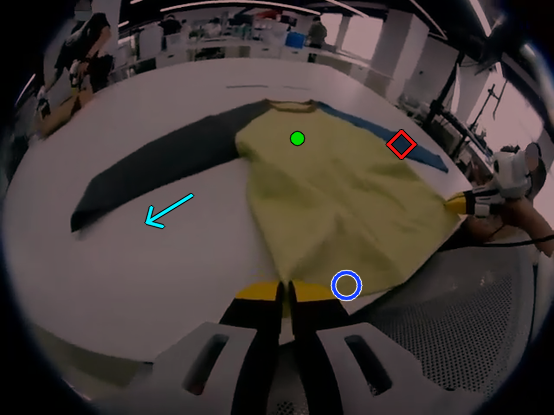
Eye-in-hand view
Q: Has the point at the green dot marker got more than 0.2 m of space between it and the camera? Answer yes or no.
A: Yes
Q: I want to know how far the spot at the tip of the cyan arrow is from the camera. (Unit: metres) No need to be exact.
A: 0.18 m
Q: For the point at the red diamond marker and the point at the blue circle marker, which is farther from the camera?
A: The point at the red diamond marker
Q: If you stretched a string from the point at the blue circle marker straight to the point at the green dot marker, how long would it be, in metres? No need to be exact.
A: 0.24 m
